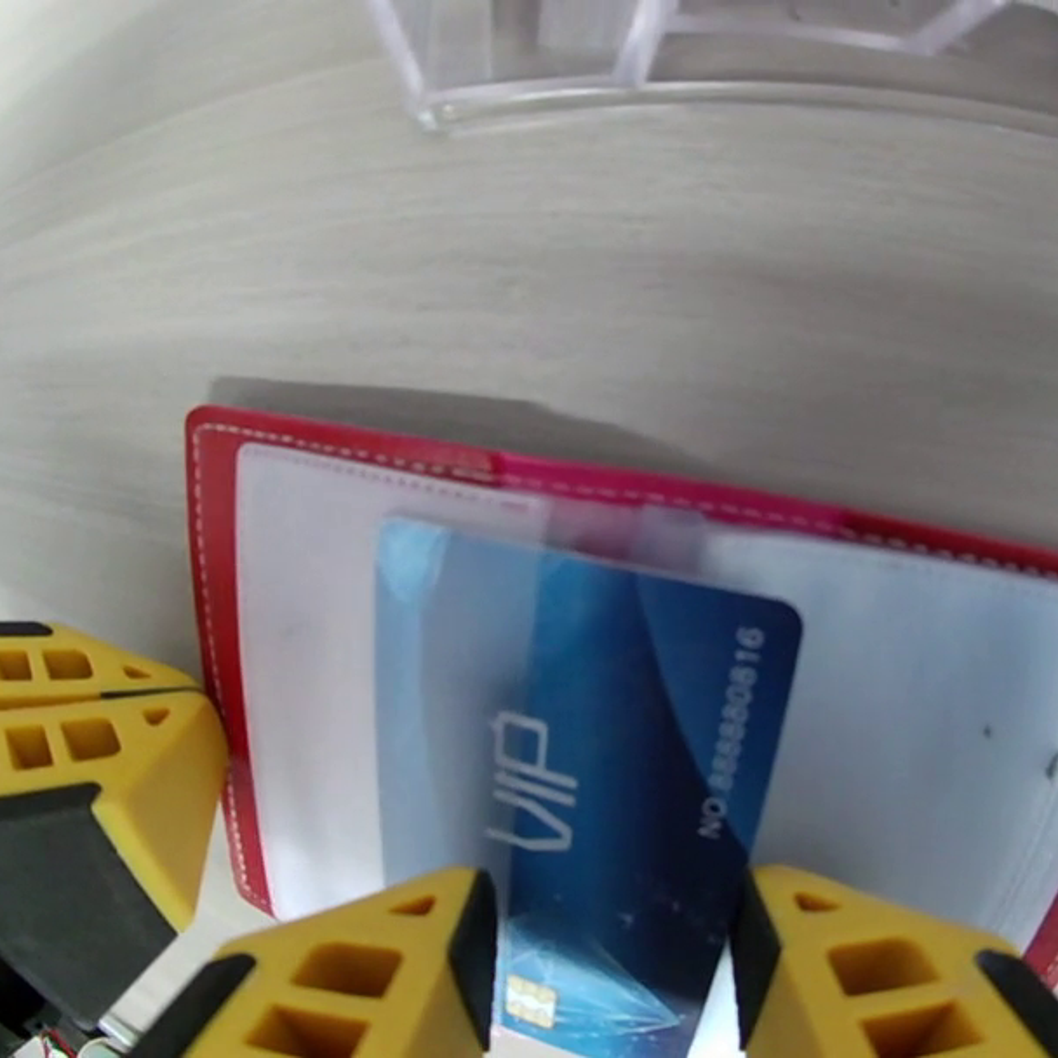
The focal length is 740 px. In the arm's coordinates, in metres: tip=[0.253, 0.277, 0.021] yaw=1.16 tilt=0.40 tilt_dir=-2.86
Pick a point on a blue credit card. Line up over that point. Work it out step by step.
Blue credit card: pixel (630, 731)
Going straight down, the gripper lands at: (642, 900)
Offset right in the picture ≈ -0.001 m
Offset up in the picture ≈ 0.026 m
Picture right, in the arm's axes = (cos(yaw), sin(yaw)) = (cos(1.16), sin(1.16)) = (0.399, 0.917)
Picture up, in the arm's axes = (-sin(yaw), cos(yaw)) = (-0.917, 0.399)
Move = offset right * picture right + offset up * picture up = -0.001 * (0.399, 0.917) + 0.026 * (-0.917, 0.399) = (-0.024, 0.009) m
Goal = tip + move = (0.253, 0.277) + (-0.024, 0.009) = (0.229, 0.286) m
Distance to move = sqrt((-0.024)^2 + 0.009^2) = 0.026 m
Lined up to begin with (within 0.02 m)? 0.026 >= 0.02, so no
